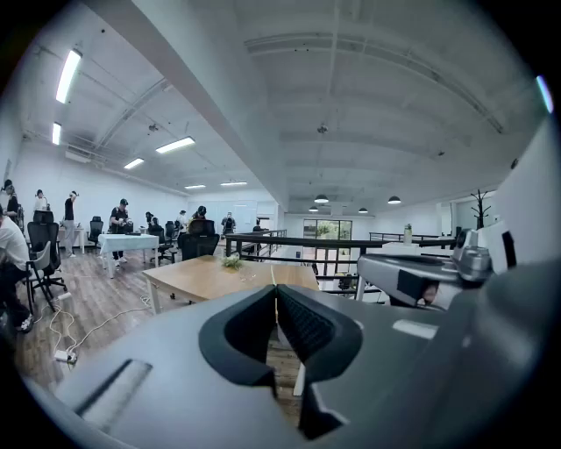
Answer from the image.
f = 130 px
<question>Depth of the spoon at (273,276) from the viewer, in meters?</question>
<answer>0.980 meters</answer>
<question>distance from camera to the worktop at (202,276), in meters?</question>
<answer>0.841 meters</answer>
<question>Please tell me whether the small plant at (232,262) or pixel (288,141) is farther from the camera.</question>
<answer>pixel (288,141)</answer>
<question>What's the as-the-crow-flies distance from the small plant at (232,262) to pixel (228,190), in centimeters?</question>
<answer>569.1 centimeters</answer>
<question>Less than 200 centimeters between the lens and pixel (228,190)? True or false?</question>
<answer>false</answer>
